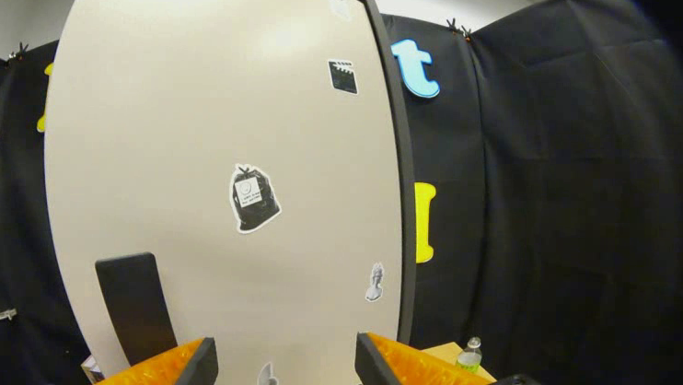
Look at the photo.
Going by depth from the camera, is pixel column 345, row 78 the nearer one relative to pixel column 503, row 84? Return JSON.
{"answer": true}
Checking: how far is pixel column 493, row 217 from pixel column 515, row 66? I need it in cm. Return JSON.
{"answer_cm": 66.1}
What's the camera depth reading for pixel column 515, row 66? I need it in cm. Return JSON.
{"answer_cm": 90.1}
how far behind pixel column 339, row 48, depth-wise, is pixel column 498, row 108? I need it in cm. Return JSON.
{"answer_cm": 71.1}
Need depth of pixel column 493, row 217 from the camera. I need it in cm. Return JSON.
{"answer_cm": 105.9}
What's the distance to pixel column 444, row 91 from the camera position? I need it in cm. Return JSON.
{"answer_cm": 103.2}
